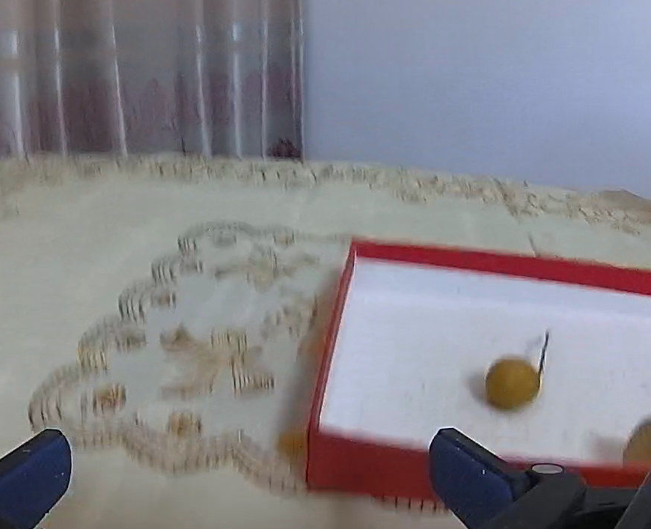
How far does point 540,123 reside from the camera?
1181mm

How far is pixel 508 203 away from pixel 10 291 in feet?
1.595

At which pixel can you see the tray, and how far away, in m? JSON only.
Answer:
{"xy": [406, 462], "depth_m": 0.198}

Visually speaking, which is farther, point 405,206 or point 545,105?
point 545,105

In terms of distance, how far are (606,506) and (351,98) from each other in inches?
52.51

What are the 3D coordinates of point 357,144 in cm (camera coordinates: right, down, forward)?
(8.3, -29.9, 138.1)

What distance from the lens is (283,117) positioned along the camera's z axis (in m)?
1.403

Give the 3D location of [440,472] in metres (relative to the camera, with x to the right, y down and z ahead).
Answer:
(0.028, 0.047, 0.122)

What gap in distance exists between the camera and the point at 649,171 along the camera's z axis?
111.5cm

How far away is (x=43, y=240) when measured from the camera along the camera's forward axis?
436mm

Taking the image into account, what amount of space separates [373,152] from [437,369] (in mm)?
1127

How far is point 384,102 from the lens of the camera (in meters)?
1.309

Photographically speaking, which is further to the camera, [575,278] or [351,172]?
[351,172]

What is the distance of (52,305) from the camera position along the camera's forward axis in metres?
0.337

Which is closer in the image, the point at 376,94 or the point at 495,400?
the point at 495,400

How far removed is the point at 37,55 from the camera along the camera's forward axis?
0.817m

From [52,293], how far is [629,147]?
120.0 cm

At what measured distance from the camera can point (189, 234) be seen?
0.456m
